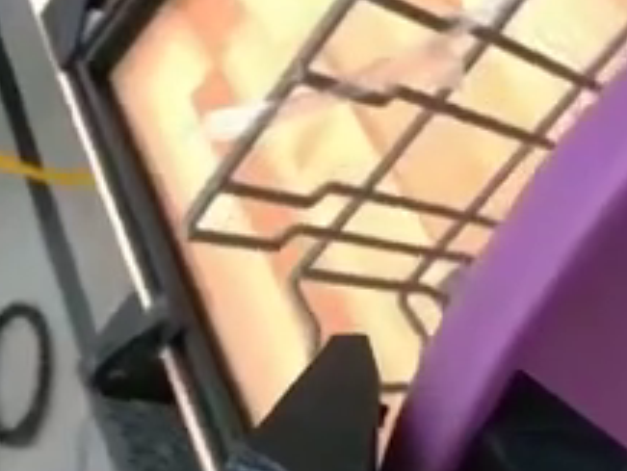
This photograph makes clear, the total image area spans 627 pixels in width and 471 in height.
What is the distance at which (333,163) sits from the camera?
48.3 cm

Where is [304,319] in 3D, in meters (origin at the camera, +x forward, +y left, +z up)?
(0.472, 0.004, -0.042)

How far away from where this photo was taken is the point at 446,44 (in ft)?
1.46

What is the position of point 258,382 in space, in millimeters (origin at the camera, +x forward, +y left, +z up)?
(491, 28, -77)

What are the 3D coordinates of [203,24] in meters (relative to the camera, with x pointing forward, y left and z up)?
(0.574, 0.067, 0.130)

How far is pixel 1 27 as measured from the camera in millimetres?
2385

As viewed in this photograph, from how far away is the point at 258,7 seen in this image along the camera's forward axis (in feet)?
1.78

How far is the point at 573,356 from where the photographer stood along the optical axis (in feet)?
0.36

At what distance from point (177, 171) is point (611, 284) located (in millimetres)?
475

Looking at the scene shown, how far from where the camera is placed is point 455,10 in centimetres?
44.6

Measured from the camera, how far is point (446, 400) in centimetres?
8.4

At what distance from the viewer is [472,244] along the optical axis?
1.358 ft

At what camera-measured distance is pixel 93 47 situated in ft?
2.04
